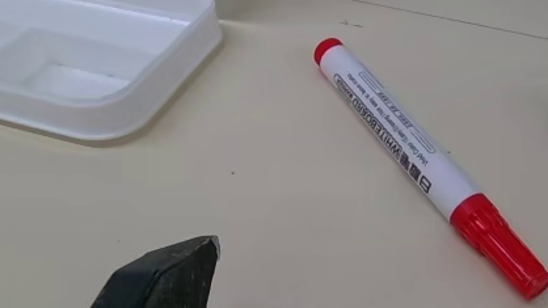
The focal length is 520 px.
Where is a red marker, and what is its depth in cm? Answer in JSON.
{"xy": [450, 189], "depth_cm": 16.4}
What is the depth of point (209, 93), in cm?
20.8
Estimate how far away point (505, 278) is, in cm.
15.3
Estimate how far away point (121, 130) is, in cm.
18.6
